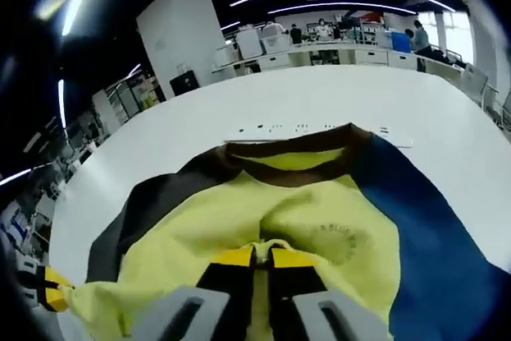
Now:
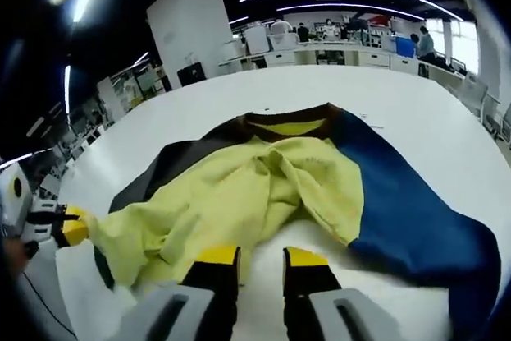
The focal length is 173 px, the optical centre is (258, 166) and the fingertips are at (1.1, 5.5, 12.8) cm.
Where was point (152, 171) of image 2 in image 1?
[123, 218]
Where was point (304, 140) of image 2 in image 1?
[318, 190]
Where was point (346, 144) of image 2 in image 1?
[375, 186]
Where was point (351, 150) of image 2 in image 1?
[382, 197]
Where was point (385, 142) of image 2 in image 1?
[428, 181]
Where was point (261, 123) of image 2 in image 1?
[251, 156]
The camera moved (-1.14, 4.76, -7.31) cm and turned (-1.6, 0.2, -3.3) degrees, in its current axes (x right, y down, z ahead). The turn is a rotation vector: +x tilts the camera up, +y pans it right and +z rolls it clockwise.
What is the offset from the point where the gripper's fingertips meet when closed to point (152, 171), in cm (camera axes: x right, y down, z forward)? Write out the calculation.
In image 1: (123, 218)
Lens distortion: too large to triangulate
Estimated depth ~ 25.0 cm
Right of the camera ~ -17.6 cm
Down from the camera ~ 0.7 cm
Offset = (right, down, depth) - fingertips = (-17.6, 0.7, 25.0) - (1.1, 5.5, 12.8) = (-18.7, -4.8, 12.2) cm
If I closed now, would that point be between the fingertips? no
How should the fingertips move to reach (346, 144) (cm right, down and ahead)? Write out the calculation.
In image 1: (375, 186)
Lens distortion: too large to triangulate
Estimated depth ~ 20.2 cm
Right of the camera ~ 11.4 cm
Down from the camera ~ -2.9 cm
Offset = (right, down, depth) - fingertips = (11.4, -2.9, 20.2) - (1.1, 5.5, 12.8) = (10.3, -8.4, 7.4) cm
If I closed now, would that point be between the fingertips? no
